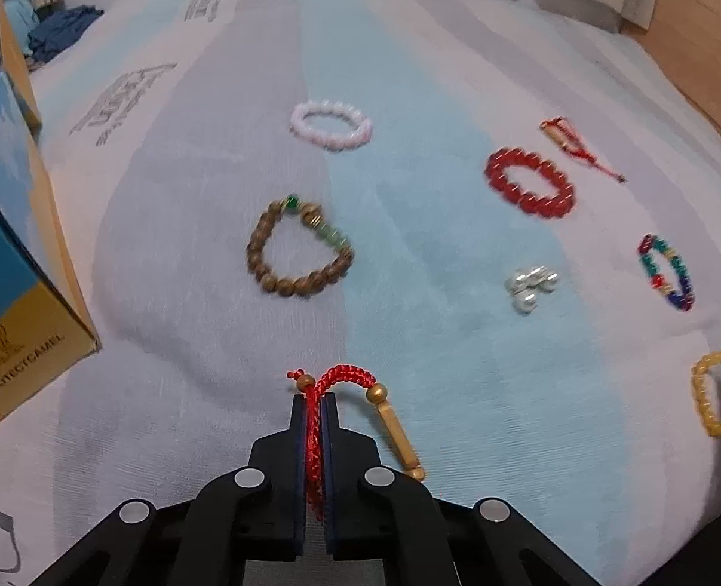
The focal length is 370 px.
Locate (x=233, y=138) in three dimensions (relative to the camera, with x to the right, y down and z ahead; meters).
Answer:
(-0.095, -0.122, 0.257)

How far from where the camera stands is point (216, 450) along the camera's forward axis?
0.425ft

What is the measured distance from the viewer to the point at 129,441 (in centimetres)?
12.5

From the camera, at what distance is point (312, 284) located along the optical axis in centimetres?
17.4

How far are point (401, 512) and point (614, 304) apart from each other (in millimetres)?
208

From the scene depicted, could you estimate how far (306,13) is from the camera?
0.586 meters

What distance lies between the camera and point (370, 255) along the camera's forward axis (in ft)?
0.638

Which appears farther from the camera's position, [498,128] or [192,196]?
[498,128]

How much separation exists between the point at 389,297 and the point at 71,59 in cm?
92.9

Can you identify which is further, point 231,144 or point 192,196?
point 231,144

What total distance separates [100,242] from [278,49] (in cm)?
39.8

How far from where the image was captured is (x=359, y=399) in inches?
5.84

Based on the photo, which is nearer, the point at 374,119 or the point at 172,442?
the point at 172,442

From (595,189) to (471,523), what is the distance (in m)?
0.308

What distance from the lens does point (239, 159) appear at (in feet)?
0.783

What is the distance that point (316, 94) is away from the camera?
320 mm

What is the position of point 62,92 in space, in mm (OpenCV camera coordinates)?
(-470, -351, 387)
